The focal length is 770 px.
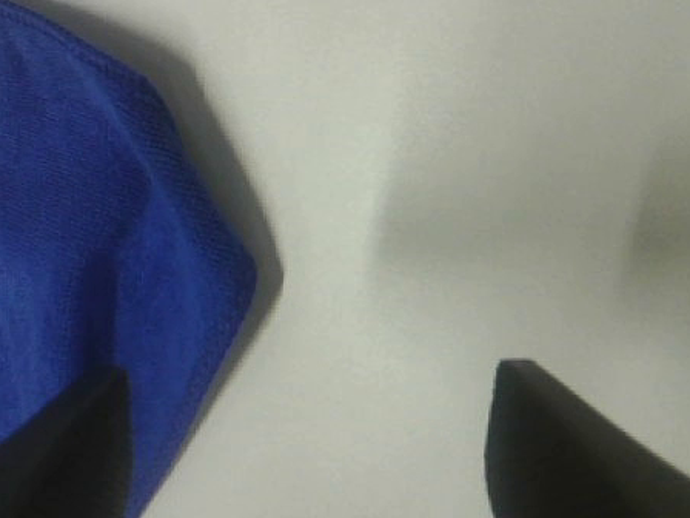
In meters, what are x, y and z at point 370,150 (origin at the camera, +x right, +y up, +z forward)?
(0.006, 0.026, 0.180)

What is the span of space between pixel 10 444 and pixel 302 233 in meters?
0.110

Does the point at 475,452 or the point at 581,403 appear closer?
the point at 581,403

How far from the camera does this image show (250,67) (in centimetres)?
18.6

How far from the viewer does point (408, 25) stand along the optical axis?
170mm

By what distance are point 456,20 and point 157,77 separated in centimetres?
7.9

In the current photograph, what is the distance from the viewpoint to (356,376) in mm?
197

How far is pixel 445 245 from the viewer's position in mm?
180

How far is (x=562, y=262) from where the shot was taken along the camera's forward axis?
0.561 feet

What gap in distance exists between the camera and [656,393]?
0.560 feet

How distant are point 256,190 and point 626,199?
0.284 ft

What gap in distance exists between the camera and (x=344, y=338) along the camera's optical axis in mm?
196

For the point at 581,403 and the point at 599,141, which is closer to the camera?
the point at 581,403

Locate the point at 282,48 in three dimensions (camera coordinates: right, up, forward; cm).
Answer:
(-1.5, 5.0, 18.2)

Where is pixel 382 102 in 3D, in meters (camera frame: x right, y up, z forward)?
(0.009, 0.036, 0.176)

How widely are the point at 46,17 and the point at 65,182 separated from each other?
0.045 meters

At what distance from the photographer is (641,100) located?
0.157 meters

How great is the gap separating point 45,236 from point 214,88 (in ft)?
0.226

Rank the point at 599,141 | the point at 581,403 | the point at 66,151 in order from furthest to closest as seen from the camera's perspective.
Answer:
the point at 66,151, the point at 599,141, the point at 581,403

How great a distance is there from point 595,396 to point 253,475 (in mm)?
95

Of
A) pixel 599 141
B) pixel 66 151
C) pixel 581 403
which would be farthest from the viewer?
pixel 66 151

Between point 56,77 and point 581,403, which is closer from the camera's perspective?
point 581,403

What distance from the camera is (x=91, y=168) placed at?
0.207 m
